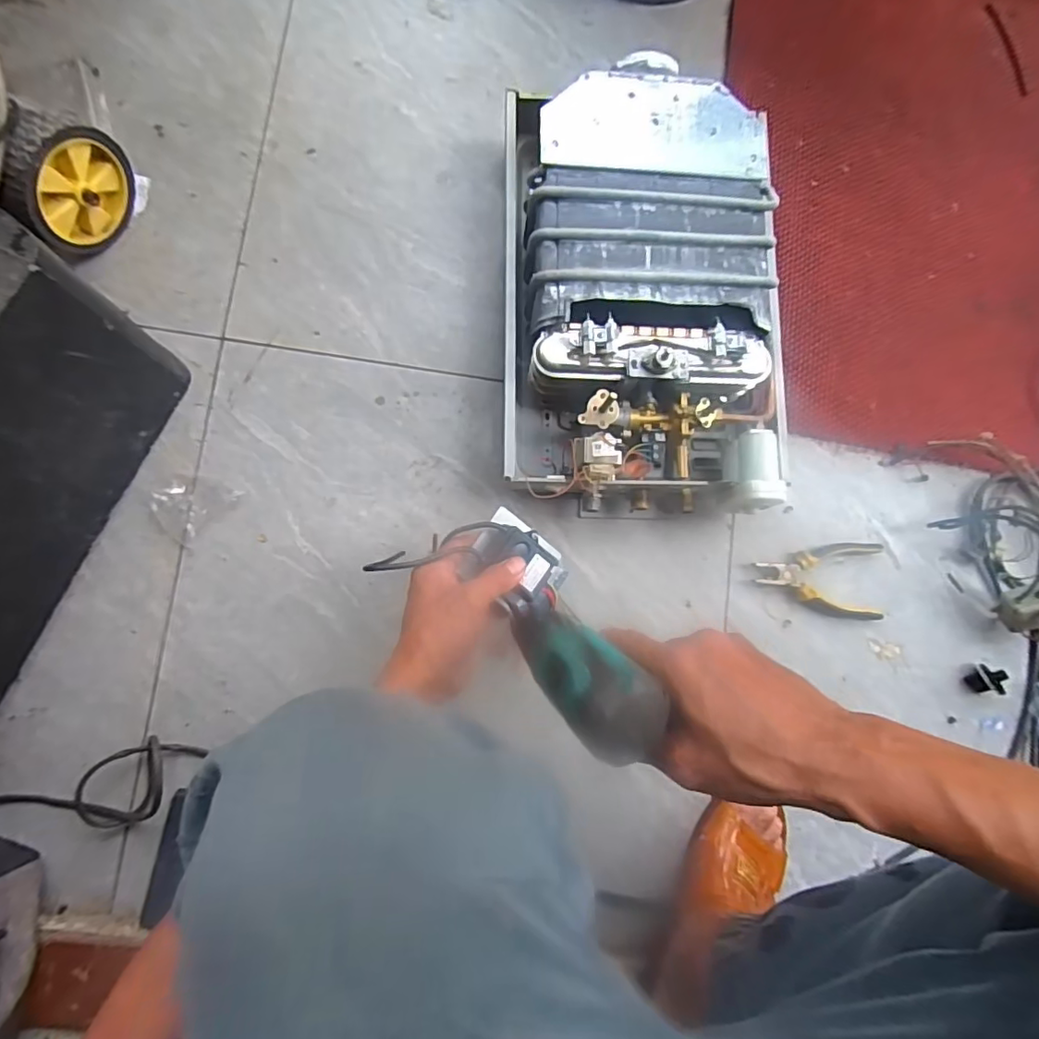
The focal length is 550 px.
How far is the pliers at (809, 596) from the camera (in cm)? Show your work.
Edges: (749, 566), (882, 619)
True size across the line of sight ≈ 16.5 cm
Size in the image = √((882 - 749)² + (619 - 566)²) = 143 px
Depth = focal length · true size / size in the image = 550 · 16.5 / 143 = 63.5 cm
